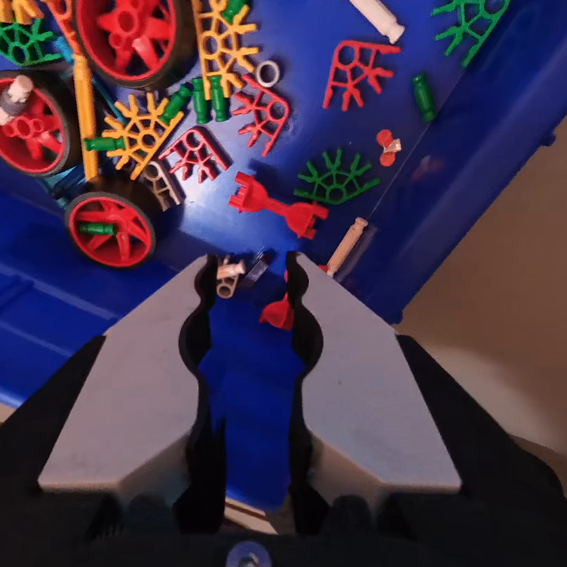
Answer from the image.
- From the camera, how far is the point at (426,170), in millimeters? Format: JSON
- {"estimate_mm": 152}
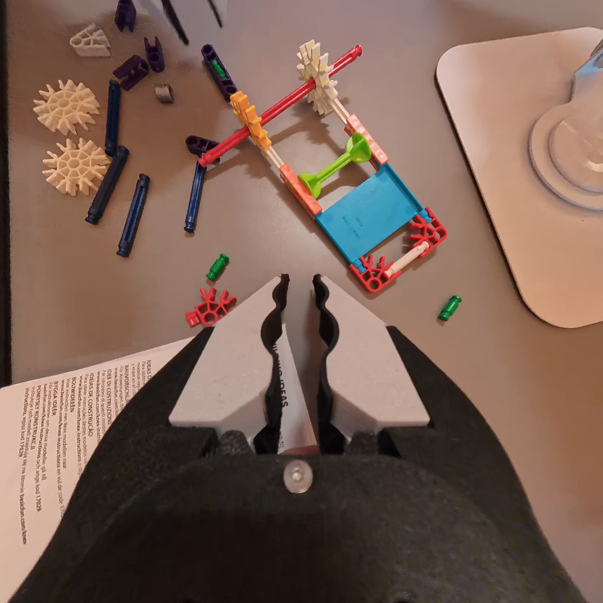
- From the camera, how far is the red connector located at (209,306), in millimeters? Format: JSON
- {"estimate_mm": 151}
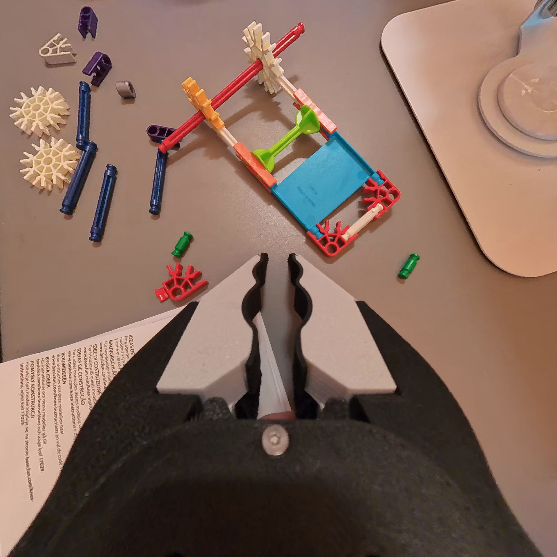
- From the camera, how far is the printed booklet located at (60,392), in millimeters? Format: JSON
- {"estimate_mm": 122}
